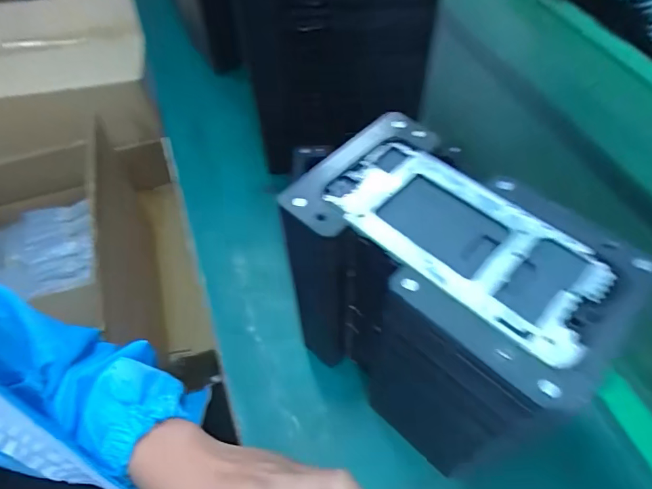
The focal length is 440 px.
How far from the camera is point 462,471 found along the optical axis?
36.1cm

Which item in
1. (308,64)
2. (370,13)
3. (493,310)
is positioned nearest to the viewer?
(493,310)

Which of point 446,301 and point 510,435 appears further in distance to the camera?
point 510,435

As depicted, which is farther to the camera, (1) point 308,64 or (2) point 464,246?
(1) point 308,64

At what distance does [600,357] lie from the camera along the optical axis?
0.204 meters

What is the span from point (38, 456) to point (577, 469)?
379mm

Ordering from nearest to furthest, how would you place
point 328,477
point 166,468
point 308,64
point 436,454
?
1. point 328,477
2. point 166,468
3. point 436,454
4. point 308,64

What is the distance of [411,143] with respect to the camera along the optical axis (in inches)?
11.42

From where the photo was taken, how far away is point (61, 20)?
2.797 feet

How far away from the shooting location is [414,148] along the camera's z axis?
289 millimetres

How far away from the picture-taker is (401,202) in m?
0.266

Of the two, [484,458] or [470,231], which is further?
[484,458]

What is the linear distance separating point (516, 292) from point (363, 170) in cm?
11.6

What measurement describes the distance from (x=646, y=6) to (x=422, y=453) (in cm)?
79.8

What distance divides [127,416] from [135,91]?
57.0 centimetres

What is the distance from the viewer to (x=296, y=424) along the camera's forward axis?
15.67 inches

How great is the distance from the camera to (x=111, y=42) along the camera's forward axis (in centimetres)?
82.7

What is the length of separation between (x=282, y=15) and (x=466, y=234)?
341 millimetres

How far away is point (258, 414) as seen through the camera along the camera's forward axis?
0.400m

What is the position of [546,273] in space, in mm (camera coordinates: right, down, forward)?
(118, 15, 233)

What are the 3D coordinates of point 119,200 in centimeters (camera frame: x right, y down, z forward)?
(-38.4, -8.3, 83.0)

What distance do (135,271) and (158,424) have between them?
52.6 cm

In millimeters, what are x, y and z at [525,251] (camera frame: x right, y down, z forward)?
(109, 4, 239)
